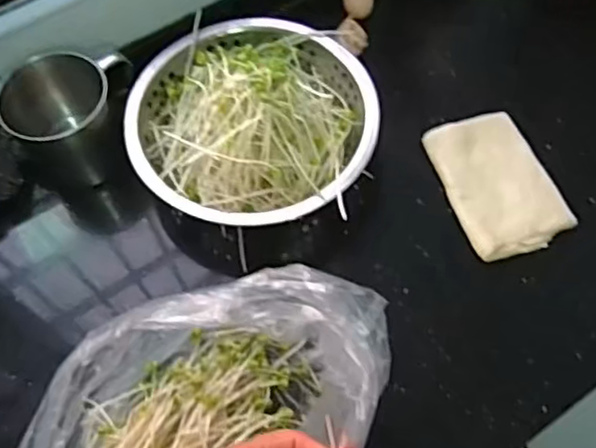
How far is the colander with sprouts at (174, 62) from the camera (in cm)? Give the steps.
Endpoints: (123, 121), (380, 121)
Actual size ≈ 28.0 cm
Apparent size = 380 − 123 = 257 px
Focal length ≈ 630 px
Distance from the camera = focal length × actual size / apparent size = 630 × 28.0 / 257 = 68.6 cm
